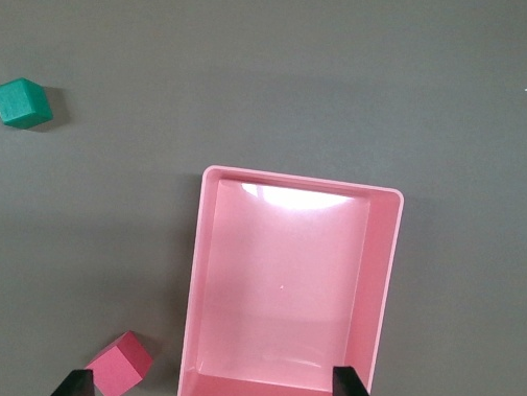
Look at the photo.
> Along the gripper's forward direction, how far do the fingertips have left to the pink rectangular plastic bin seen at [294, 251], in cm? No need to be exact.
42 cm more.
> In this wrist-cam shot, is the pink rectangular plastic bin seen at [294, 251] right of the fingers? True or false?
True.
